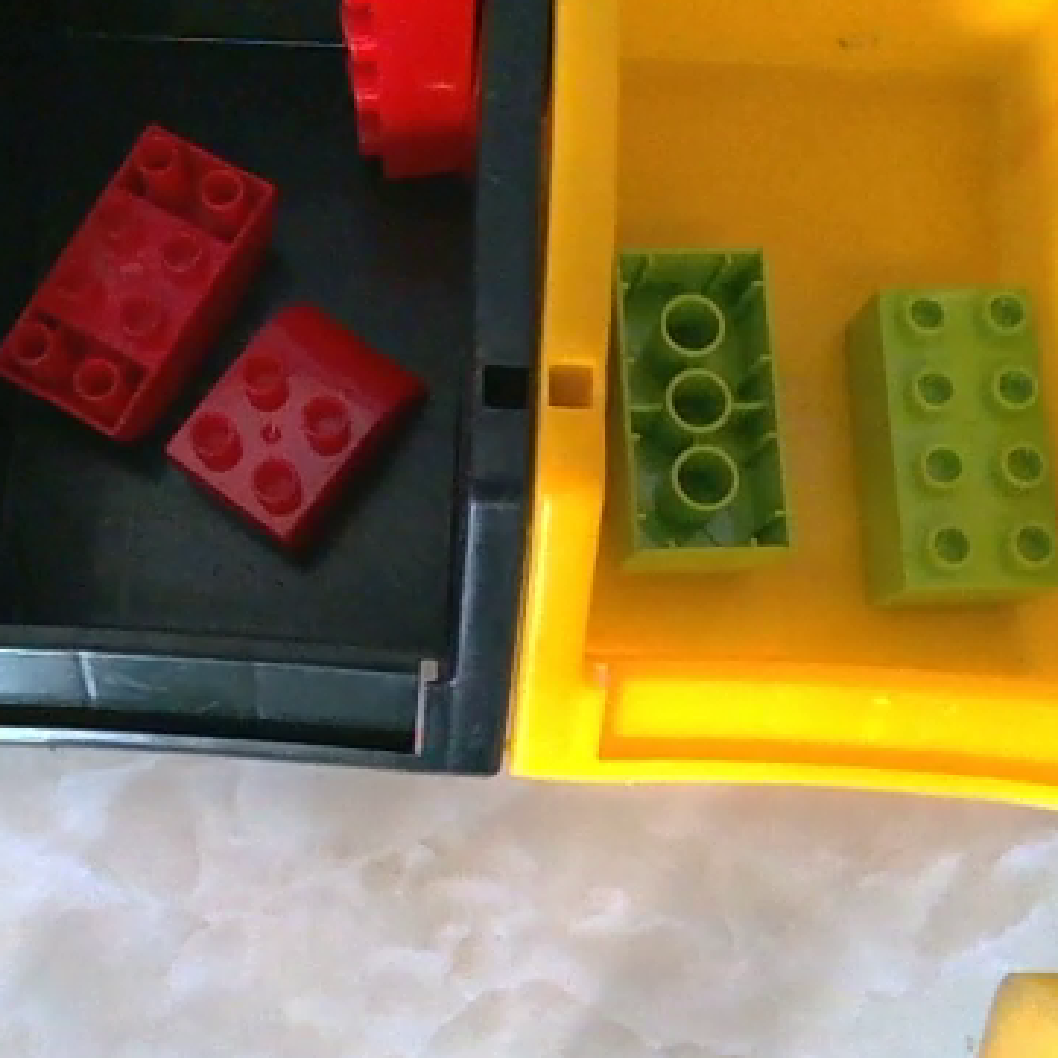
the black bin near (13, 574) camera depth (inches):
10
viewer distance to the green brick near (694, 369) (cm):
23
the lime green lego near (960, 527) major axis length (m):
0.06
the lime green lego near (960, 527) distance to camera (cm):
22
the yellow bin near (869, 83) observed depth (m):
0.26
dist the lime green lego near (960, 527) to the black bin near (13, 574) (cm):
19
